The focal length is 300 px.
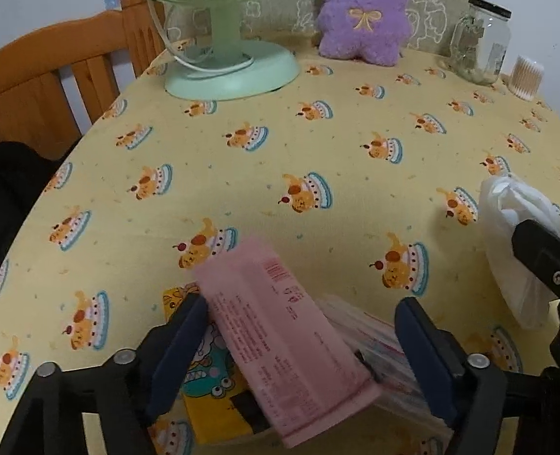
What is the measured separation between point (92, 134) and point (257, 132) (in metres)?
0.18

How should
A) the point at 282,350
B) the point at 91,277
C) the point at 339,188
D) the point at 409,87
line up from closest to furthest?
the point at 282,350 → the point at 91,277 → the point at 339,188 → the point at 409,87

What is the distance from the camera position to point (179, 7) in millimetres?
397

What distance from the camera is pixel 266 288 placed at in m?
0.12

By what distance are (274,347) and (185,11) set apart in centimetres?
54.1

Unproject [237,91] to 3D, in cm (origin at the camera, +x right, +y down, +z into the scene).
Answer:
(-4.7, -14.5, 29.4)

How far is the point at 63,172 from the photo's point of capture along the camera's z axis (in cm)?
22.7

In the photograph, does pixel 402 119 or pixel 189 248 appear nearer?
pixel 189 248

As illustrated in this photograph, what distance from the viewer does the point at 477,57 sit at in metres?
0.32

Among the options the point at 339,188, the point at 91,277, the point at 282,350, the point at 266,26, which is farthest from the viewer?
the point at 266,26

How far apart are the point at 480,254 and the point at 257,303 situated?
149 millimetres

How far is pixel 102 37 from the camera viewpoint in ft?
1.32

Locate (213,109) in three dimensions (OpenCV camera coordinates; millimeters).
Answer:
(-68, -117, 279)

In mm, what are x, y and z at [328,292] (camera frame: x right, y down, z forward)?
(26, 35, 155)

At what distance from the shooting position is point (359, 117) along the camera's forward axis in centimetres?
26.5

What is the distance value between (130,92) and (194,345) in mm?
354

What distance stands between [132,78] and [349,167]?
0.51 metres

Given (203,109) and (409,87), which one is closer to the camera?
(203,109)

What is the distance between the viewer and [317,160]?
0.735 ft

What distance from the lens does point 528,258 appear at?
0.299 feet

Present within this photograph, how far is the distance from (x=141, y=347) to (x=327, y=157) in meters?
0.19

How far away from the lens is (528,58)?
30.0cm

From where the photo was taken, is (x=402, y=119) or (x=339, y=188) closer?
(x=339, y=188)
